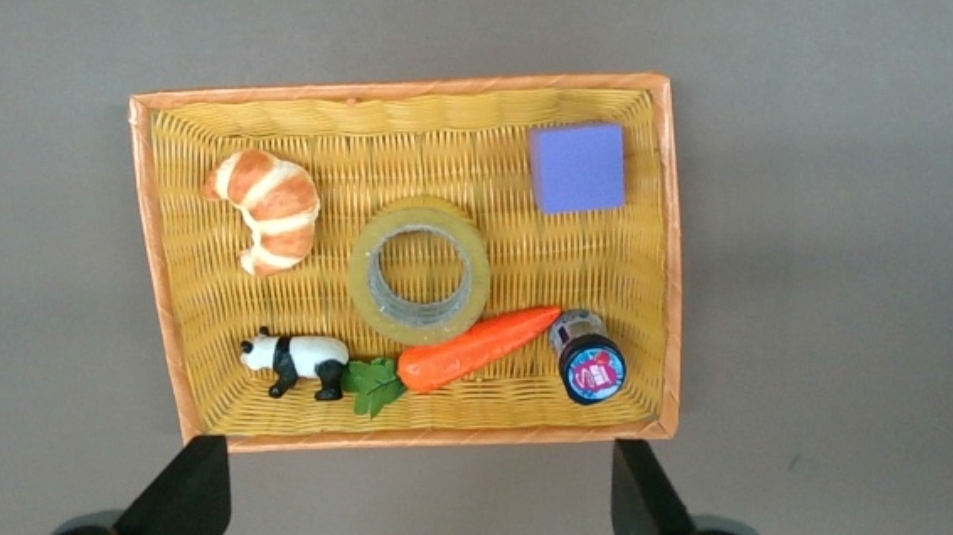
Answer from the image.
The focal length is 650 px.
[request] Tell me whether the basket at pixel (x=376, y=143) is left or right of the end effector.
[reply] left
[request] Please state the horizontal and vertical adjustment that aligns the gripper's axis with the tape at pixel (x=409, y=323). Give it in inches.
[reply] left 1.2, down 1.7
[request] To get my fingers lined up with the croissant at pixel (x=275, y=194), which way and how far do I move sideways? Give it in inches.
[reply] left 5.2
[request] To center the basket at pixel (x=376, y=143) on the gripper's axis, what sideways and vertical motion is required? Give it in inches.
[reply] left 2.4, up 4.0
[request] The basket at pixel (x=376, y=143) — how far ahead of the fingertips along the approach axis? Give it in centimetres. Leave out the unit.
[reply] 38.4
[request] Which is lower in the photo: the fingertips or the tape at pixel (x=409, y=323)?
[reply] the fingertips
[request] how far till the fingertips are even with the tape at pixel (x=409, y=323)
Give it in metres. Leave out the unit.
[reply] 0.352
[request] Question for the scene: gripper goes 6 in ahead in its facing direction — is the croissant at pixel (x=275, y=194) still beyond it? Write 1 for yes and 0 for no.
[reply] 1
